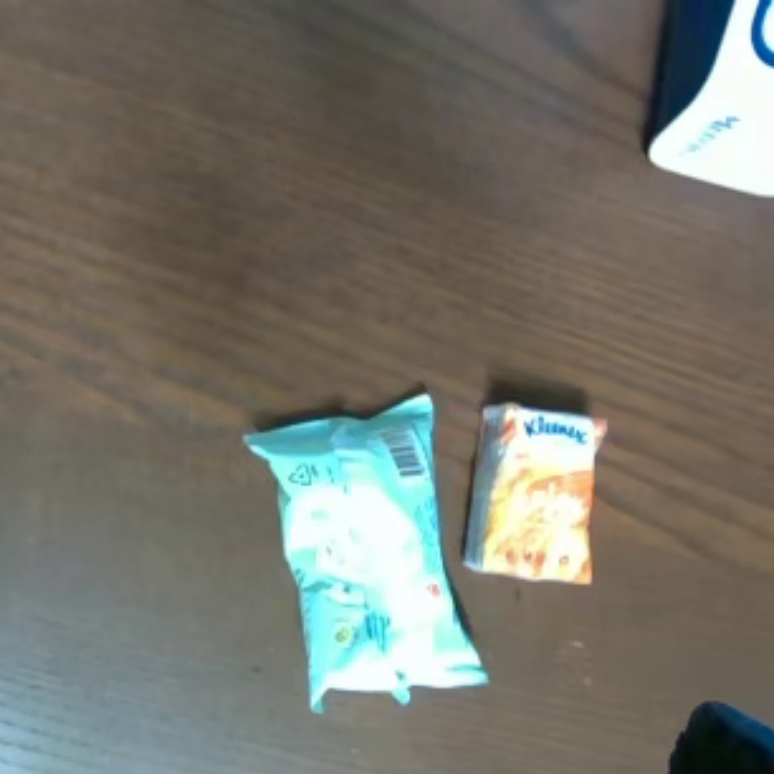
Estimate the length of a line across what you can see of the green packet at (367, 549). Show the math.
True span ≈ 12.2 cm
Edge pixels: (337, 417), (404, 703)
Span in pixels = sqrt((404 - 337)^2 + (703 - 417)^2) = 294 px
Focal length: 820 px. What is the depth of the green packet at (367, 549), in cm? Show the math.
Depth = focal length * true span / span in pixels = 820 * 12.2 / 294 = 34.0 cm
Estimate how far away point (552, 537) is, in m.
0.348
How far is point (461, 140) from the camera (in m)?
0.386
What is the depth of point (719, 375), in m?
0.403
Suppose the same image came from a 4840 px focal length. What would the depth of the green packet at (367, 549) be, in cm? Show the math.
Depth = focal length * true span / span in pixels = 4840 * 12.2 / 294 = 200.8 cm
